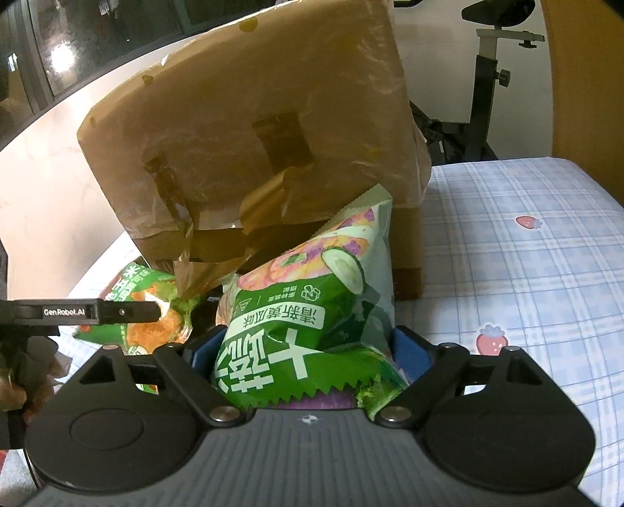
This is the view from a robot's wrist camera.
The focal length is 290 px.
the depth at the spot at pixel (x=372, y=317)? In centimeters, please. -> roughly 10.9 cm
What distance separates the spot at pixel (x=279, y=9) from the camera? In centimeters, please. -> roughly 10.4 cm
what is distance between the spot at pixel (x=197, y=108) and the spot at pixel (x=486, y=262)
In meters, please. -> roughly 0.249 m
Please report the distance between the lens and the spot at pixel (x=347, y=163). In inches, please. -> roughly 6.1 in
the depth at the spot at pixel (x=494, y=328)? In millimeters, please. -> roughly 173 mm
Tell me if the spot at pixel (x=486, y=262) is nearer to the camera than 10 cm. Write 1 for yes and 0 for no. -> 0
